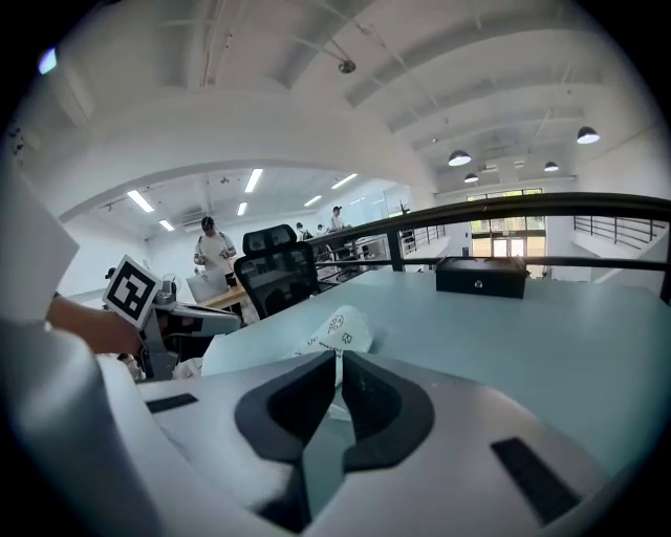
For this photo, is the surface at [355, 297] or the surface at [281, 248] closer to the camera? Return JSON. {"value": "surface at [355, 297]"}
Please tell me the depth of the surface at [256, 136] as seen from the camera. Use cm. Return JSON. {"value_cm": 161.5}
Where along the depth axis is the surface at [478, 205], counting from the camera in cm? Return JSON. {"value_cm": 45.0}
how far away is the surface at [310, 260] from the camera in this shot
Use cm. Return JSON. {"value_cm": 111.7}
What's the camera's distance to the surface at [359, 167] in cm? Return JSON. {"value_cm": 285.6}
